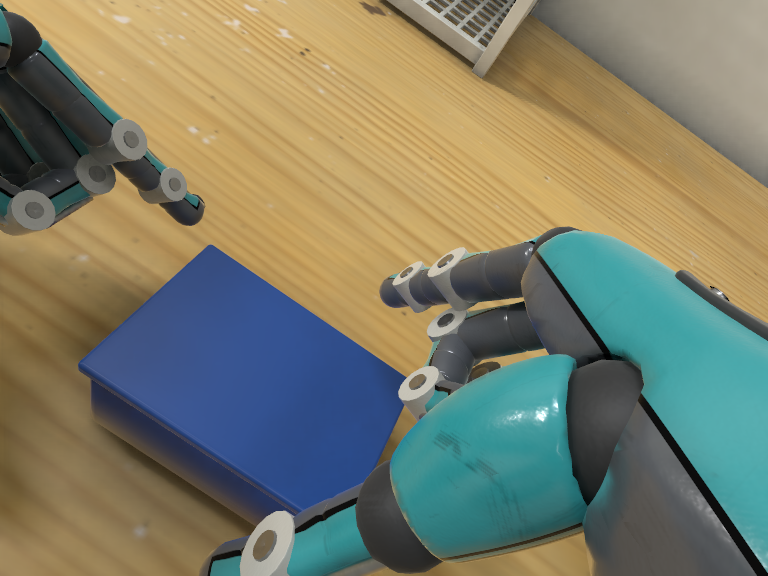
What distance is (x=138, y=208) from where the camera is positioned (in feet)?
0.639

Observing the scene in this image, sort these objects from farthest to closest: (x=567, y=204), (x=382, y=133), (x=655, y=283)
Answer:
1. (x=567, y=204)
2. (x=382, y=133)
3. (x=655, y=283)

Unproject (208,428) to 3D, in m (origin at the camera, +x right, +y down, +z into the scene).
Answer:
(-0.043, 0.035, 0.127)

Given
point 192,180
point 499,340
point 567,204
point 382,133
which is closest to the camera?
point 499,340

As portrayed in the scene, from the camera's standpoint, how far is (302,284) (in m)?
0.208

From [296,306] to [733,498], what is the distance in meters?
0.129

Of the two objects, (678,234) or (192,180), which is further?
(678,234)

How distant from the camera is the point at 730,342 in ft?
0.169

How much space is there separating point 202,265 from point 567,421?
12.3 cm

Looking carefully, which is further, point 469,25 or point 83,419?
point 469,25

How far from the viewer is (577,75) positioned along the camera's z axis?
476 mm

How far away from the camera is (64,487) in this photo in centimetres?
13.7

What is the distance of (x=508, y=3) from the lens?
1.535 ft

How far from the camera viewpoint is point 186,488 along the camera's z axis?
14.9cm

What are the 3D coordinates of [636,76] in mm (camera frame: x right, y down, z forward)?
(261, -219, 532)

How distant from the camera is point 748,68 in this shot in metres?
0.491

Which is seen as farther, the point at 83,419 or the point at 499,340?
the point at 83,419

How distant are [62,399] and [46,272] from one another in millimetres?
45

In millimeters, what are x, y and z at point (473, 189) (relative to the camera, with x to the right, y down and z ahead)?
(52, -57, 298)

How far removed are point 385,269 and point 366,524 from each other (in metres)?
0.170

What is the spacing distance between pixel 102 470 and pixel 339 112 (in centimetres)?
21.1

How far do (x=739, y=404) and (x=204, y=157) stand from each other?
219 millimetres

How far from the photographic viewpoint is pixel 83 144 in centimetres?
13.3
